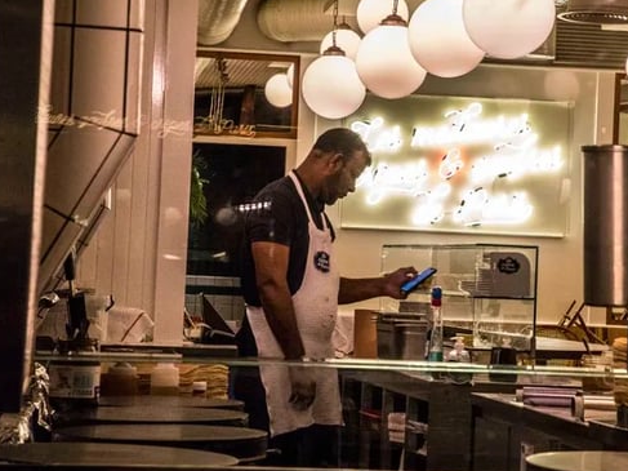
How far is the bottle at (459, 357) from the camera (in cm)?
485.9
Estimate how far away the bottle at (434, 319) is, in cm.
416.0
